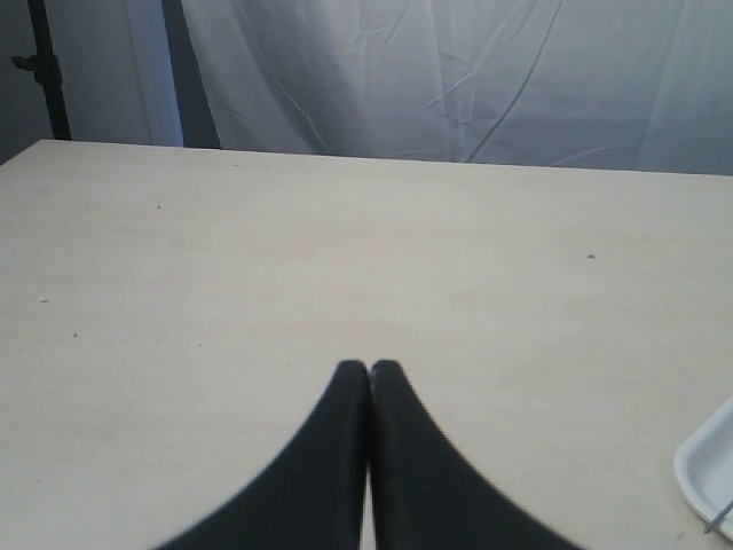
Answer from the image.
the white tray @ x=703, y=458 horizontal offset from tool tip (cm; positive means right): 18.9
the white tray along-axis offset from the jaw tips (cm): 15.8
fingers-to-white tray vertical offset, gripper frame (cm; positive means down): 15.1
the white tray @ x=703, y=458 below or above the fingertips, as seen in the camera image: below
